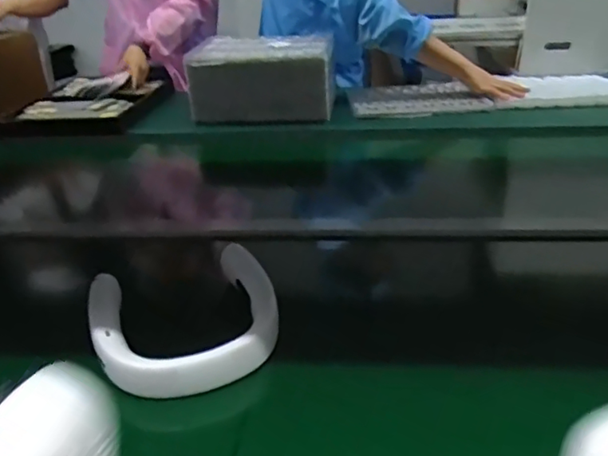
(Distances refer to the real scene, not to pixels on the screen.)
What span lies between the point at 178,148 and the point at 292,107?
0.486 m

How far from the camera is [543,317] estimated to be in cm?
200.9

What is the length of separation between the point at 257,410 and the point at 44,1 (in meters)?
1.775

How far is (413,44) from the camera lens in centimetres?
136.0

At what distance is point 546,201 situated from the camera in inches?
66.52

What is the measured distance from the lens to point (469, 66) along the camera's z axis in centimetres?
135.2

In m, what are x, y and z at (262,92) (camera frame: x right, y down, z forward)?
(-0.098, -0.322, 1.356)

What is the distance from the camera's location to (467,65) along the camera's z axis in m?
1.353

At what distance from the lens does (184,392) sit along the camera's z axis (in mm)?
553

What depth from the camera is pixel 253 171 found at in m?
1.435

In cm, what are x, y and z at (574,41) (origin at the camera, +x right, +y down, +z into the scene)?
(72.0, -49.5, 151.6)

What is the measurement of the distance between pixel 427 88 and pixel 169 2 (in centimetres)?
77.8

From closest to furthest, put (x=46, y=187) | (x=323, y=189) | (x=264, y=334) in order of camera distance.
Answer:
(x=264, y=334)
(x=323, y=189)
(x=46, y=187)

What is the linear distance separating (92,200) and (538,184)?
1541mm

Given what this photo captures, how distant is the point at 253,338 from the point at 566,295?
1.727 m

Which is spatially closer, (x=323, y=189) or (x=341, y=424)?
(x=341, y=424)

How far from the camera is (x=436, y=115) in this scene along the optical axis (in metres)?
1.313

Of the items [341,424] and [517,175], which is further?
[517,175]

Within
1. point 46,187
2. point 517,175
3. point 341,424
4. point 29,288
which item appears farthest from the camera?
point 46,187

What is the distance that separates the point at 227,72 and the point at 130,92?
13.18 inches

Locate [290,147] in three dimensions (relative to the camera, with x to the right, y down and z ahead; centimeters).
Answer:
(-3.2, -19.9, 139.9)

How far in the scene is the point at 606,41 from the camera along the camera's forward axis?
1.505 metres

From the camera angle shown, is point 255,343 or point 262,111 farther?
point 262,111
